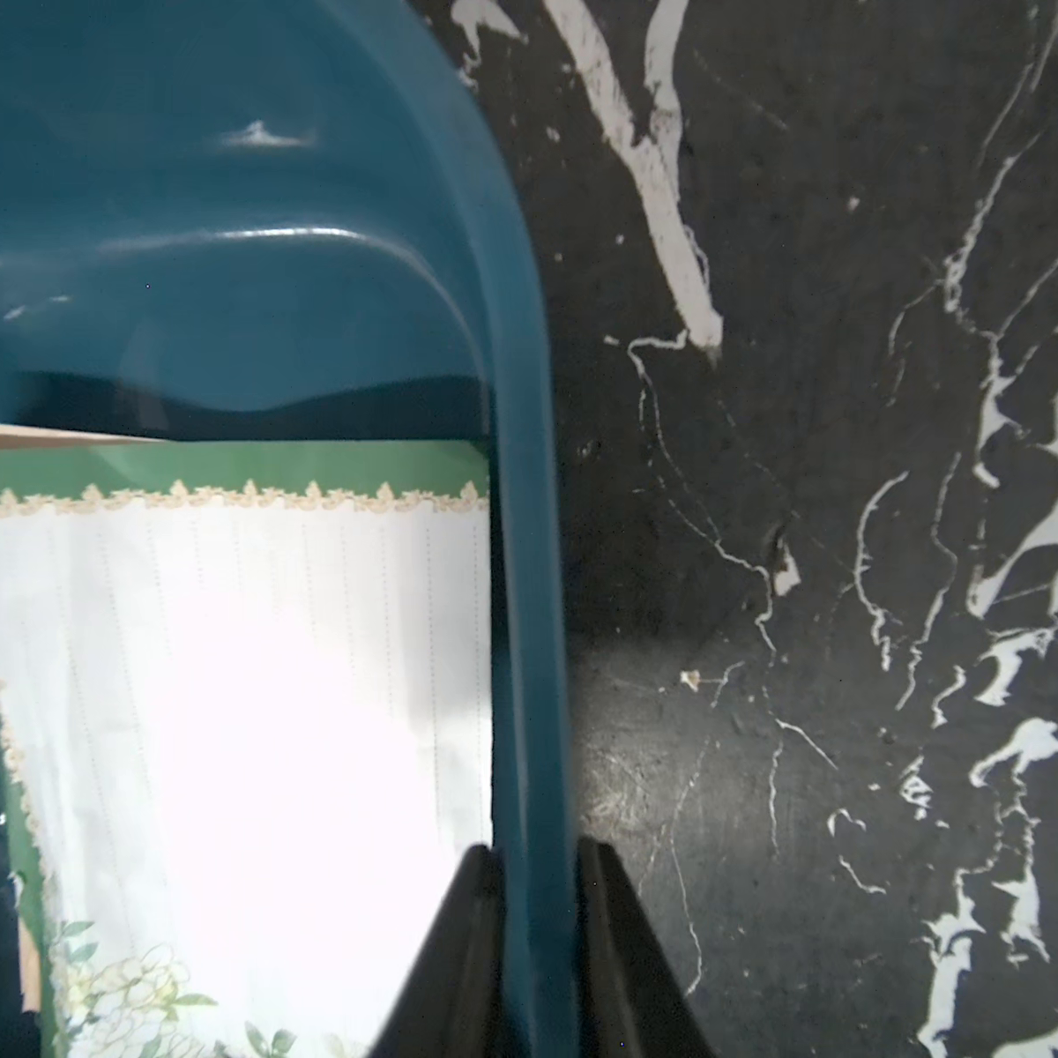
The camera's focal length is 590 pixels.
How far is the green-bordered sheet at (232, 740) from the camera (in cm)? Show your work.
Physical size ≈ 10.9 cm
Opposite edges: (0, 740), (490, 740)
Apparent size = 490 - 0 = 490 px
Depth = focal length × physical size / apparent size = 590 × 10.9 / 490 = 13.1 cm
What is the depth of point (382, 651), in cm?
12.1
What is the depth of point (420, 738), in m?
0.123
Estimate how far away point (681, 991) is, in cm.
6.5
